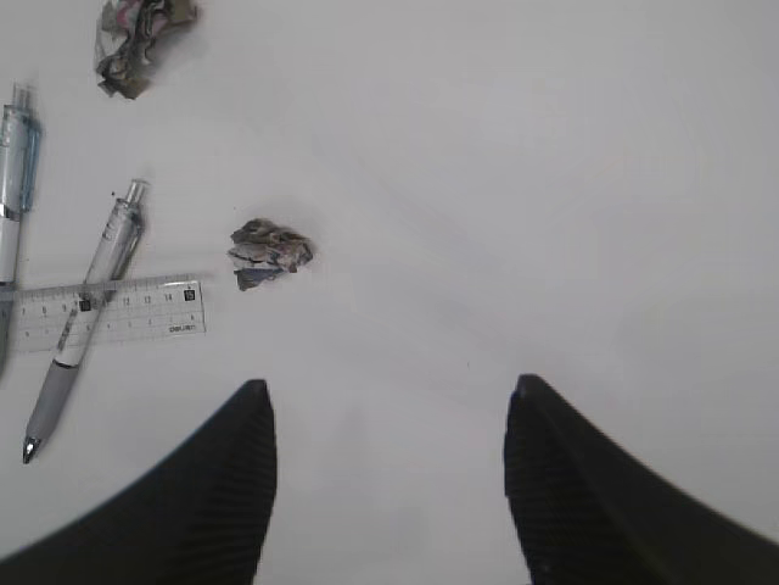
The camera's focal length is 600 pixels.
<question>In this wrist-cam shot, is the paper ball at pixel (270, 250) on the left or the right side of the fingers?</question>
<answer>left</answer>
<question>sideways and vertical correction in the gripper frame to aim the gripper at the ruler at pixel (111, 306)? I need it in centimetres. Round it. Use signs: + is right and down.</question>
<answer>[-13, 6]</answer>
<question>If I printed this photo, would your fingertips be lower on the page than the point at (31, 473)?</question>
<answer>no</answer>
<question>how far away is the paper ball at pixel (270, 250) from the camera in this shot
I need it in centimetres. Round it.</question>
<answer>27</answer>
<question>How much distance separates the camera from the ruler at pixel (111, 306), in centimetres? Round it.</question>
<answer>29</answer>
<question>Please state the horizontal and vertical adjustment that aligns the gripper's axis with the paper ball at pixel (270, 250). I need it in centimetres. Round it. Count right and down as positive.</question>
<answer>[-5, 3]</answer>
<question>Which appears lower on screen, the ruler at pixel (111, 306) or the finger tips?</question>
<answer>the finger tips</answer>
